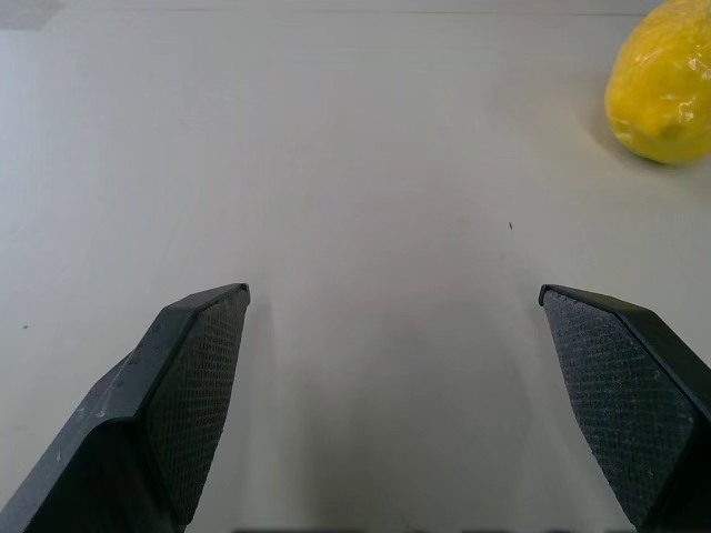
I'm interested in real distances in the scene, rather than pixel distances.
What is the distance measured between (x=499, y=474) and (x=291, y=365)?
0.053m

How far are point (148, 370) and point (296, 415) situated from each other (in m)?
0.046

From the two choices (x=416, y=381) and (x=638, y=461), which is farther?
(x=416, y=381)

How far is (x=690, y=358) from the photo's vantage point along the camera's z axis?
0.205 ft

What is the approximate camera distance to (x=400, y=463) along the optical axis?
0.095 metres

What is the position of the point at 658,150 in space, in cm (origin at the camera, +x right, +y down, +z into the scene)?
(11.1, -4.3, 15.9)

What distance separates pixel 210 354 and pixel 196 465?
0.018 metres

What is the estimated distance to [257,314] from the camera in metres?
0.118

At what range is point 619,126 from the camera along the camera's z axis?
0.533ft

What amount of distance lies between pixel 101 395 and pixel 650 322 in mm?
84

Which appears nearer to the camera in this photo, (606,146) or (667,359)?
(667,359)

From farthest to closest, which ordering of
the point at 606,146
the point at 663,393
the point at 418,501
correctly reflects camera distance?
1. the point at 606,146
2. the point at 418,501
3. the point at 663,393

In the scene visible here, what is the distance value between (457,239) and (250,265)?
2.46 inches

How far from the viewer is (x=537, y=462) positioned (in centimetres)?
9.2

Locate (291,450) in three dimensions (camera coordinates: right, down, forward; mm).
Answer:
(-14, 40, 97)

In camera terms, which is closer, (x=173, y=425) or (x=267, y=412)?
(x=173, y=425)

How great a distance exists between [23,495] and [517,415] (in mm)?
90

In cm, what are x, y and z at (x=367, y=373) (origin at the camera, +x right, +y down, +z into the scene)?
(0.3, 2.6, 10.8)

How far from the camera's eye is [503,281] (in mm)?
123

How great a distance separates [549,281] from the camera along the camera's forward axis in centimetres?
12.4

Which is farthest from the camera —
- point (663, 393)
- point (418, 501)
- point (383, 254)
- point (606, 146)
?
point (606, 146)

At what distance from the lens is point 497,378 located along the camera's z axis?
105 mm

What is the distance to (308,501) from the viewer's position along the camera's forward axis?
9.0 centimetres
